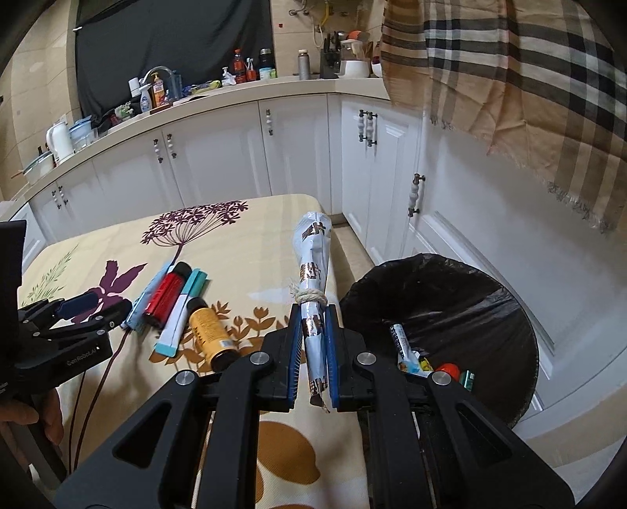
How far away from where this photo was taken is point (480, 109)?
0.235 meters

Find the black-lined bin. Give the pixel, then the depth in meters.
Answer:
(450, 297), 0.330 meters

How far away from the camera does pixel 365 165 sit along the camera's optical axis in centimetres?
84.3

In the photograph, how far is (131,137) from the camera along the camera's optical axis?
751 millimetres

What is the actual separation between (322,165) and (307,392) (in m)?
1.082

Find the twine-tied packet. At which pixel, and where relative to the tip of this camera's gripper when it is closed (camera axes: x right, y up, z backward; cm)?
(311, 250), offset (-0.3, 3.7, -0.3)

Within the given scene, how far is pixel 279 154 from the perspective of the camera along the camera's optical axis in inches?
39.93

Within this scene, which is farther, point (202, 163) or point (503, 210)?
point (202, 163)

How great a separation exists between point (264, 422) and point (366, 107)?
85.3 cm

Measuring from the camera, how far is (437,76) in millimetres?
294

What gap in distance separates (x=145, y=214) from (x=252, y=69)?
3.567 feet

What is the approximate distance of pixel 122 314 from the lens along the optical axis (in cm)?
15.5

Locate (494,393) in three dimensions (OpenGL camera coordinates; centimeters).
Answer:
(23.8, -18.7, -21.1)

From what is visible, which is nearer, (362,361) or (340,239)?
(362,361)

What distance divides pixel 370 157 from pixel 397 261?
22.54 inches

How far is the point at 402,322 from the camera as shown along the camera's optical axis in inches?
14.04

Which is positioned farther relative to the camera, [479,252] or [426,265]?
[479,252]

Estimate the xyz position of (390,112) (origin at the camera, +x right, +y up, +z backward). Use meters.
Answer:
(0.214, 0.395, -0.575)

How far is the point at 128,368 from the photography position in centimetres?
14.4
